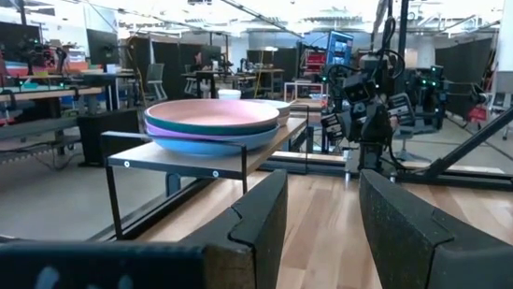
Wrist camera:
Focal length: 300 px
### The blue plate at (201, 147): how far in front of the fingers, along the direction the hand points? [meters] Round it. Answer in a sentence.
The remaining forward travel before the fingers are even with the blue plate at (201, 147) is 0.26 m.

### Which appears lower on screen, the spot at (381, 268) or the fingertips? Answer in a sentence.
The spot at (381, 268) is lower in the picture.

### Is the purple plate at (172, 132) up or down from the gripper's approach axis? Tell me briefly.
Shift down.

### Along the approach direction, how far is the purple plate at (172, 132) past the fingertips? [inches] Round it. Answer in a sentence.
The remaining forward travel before the fingers are even with the purple plate at (172, 132) is 10 in.

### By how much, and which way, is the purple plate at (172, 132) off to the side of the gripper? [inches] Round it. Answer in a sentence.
The arm's lateral step to align the jaws with the purple plate at (172, 132) is 7 in to the left.

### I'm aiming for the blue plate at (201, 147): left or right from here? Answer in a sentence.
In the photo, the blue plate at (201, 147) is found to the left of the gripper.

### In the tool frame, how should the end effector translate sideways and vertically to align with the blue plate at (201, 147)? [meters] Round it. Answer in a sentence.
It's 0.14 m to the left and 0.10 m down in the gripper's frame.

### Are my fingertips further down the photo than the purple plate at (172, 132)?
Yes.

